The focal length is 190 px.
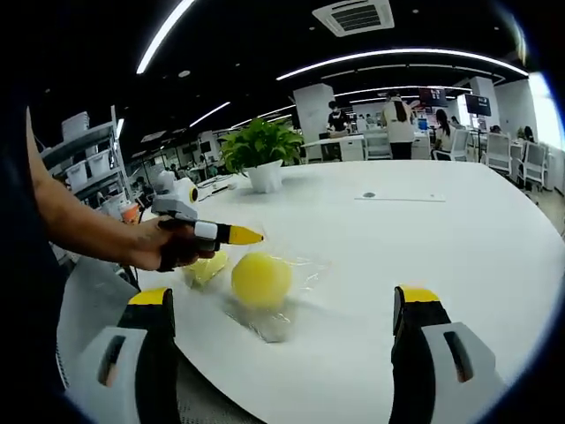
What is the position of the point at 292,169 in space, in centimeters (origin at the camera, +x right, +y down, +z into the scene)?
(5.7, -26.0, 121.1)

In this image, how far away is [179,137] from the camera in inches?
212.42

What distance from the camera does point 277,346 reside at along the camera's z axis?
0.187 metres

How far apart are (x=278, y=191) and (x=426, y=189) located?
0.592 m

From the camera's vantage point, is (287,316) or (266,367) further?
(287,316)

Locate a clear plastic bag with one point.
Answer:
(274, 305)

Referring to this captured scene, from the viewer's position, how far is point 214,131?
5596mm

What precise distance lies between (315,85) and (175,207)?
6.095 m

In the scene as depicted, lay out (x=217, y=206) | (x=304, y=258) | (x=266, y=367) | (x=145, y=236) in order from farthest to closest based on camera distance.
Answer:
(x=217, y=206) > (x=304, y=258) > (x=145, y=236) > (x=266, y=367)

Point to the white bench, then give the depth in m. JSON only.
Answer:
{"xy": [424, 238], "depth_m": 0.291}

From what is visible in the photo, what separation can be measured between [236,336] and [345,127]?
4.356 meters

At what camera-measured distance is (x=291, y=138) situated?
2.488ft

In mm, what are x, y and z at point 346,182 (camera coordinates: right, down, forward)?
(251, -105, 717)

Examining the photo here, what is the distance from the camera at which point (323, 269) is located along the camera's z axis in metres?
0.306

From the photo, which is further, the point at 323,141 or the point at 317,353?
the point at 323,141

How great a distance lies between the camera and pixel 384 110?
6.948 ft

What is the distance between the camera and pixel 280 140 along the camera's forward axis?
741 mm

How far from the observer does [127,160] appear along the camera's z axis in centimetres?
464.6

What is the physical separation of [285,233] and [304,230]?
0.152 feet
